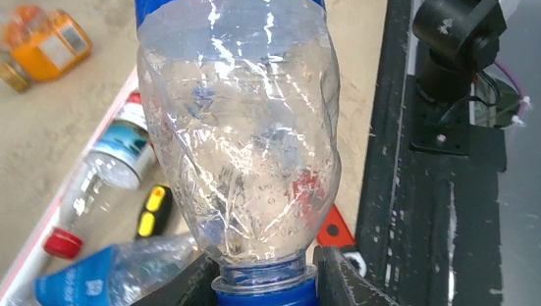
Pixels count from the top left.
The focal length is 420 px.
Along the camera's viewing axis, how much farther is pixel (x=102, y=18) than pixel (x=228, y=29)?
[A] 37 cm
[B] 57 cm
Answer: B
Please report how much more distance separates the camera from pixel (x=163, y=232) than from pixel (x=240, y=7).
[A] 61 cm
[B] 33 cm
[C] 18 cm
Answer: B
ok so pixel (x=495, y=233) and pixel (x=363, y=137), which one is further away from the camera in this shot
[A] pixel (x=363, y=137)
[B] pixel (x=495, y=233)
Answer: A
